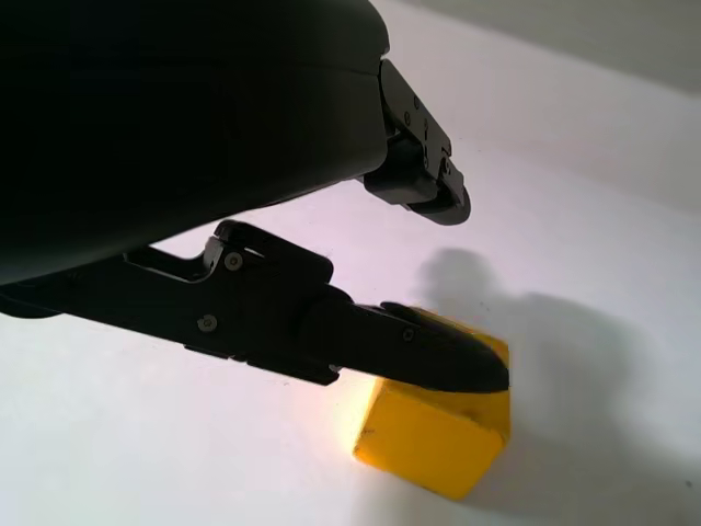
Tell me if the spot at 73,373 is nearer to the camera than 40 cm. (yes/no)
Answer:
yes
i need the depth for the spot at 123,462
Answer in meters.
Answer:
about 0.180 m
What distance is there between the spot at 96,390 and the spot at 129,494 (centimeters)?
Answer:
about 5.2 cm
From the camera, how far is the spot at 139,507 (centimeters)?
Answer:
about 17.0 cm
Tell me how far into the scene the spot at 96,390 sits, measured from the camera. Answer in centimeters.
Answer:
about 19.9 cm
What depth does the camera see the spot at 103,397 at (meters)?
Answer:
about 0.198 m
